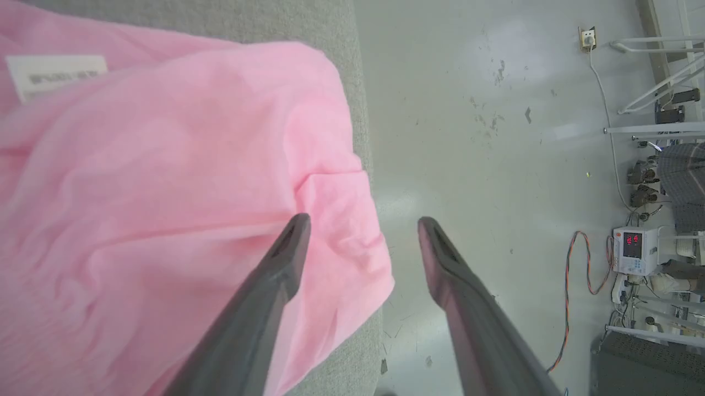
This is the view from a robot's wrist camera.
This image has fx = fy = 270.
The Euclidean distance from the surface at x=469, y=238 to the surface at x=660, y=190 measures 1993 millimeters.
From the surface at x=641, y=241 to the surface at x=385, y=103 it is 1917 millimeters.
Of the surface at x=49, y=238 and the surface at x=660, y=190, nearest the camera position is the surface at x=49, y=238.
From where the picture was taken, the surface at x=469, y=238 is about 830 millimeters away.
